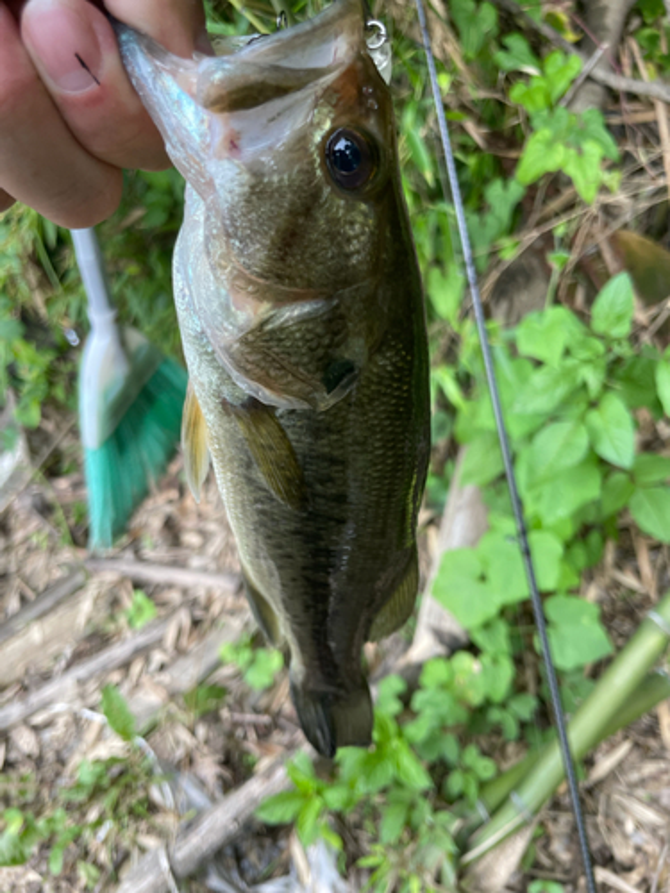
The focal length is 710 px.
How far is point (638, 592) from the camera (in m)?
0.725
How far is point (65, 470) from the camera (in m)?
1.050
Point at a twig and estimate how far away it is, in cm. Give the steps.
Pixel: (163, 574)
Opposite edges: (84, 563), (238, 584)
Span in the image = √((238 − 84)² + (584 − 563)²) = 155 px
Real span ≈ 20.0 cm
Distance from the camera = focal length × real span ÷ span in the image = 710 × 20.0 ÷ 155 = 91.6 cm
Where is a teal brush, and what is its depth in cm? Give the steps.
Pixel: (122, 408)
Opposite edges: (90, 229), (111, 543)
Span in the image = √((111 − 90)² + (543 − 229)²) = 315 px
Real span ≈ 32.7 cm
Distance from the camera = focal length × real span ÷ span in the image = 710 × 32.7 ÷ 315 = 73.7 cm
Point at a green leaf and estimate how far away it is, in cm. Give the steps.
Pixel: (576, 633)
Opposite edges: (560, 595), (588, 663)
Span in the image = √((588 − 560)² + (663 − 595)²) = 74 px
Real span ≈ 6.5 cm
Distance from the camera = focal length × real span ÷ span in the image = 710 × 6.5 ÷ 74 = 62.4 cm
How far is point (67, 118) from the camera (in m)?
0.366
